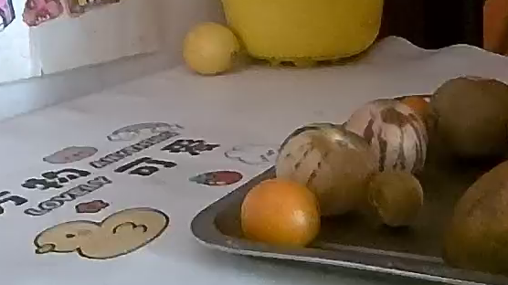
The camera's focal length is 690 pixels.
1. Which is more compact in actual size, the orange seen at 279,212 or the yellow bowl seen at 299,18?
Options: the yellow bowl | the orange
the orange
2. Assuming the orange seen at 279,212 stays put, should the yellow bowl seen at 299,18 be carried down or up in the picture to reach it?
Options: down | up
down
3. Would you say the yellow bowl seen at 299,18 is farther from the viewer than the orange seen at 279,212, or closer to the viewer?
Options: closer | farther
farther
